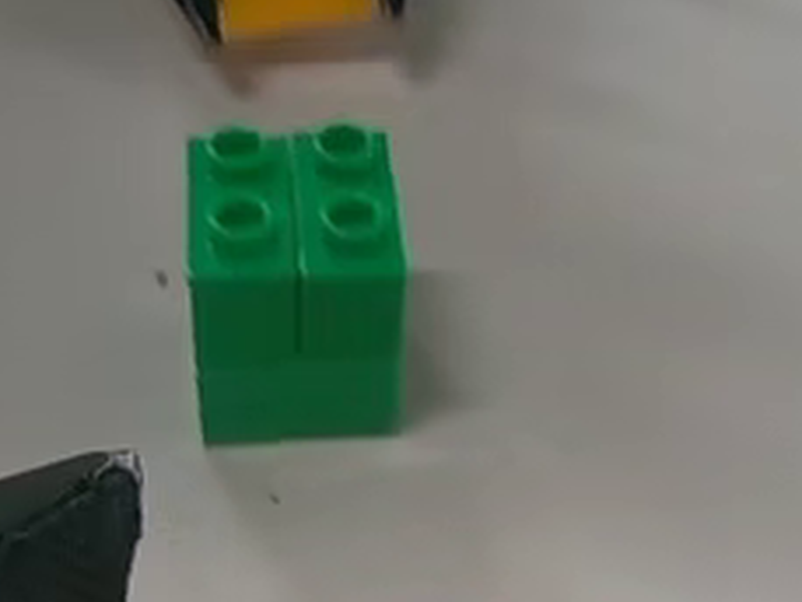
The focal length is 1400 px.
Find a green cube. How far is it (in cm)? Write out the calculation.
Location: (243, 274)
Edge pixels: (245, 131), (245, 365)
Size in pixels = 365 - 131 = 234 px
Real size ≈ 3.5 cm
Depth = focal length * real size / size in pixels = 1400 * 3.5 / 234 = 20.9 cm
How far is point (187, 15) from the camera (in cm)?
28.5
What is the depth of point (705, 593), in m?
0.21
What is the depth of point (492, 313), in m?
0.24
